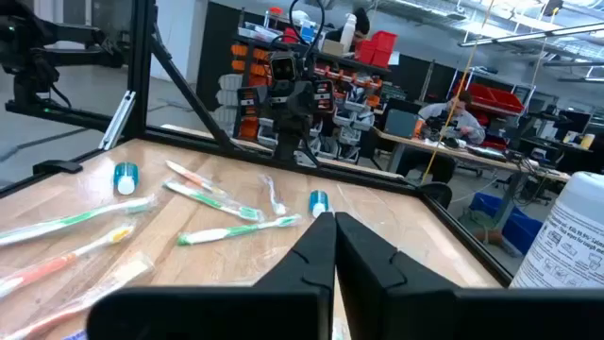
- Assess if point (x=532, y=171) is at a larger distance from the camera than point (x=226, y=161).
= Yes
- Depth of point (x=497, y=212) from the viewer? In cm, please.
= 285.3
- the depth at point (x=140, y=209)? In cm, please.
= 44.0
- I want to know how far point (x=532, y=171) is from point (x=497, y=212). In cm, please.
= 55.5
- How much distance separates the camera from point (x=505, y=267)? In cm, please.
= 50.2
